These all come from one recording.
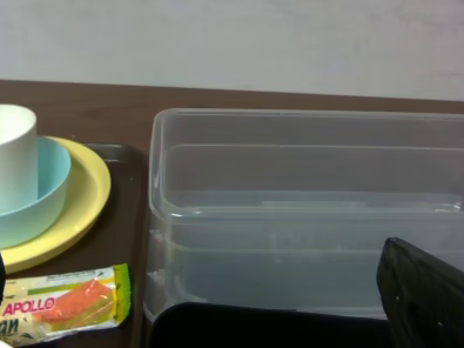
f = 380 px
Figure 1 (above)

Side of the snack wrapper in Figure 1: left.
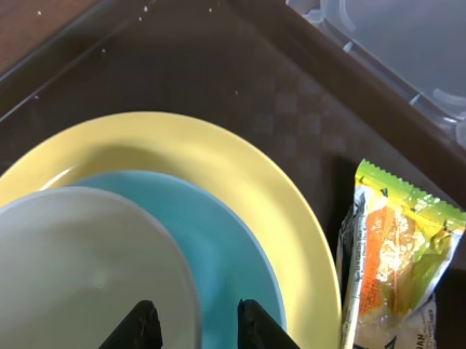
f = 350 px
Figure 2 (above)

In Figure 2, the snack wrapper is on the right.
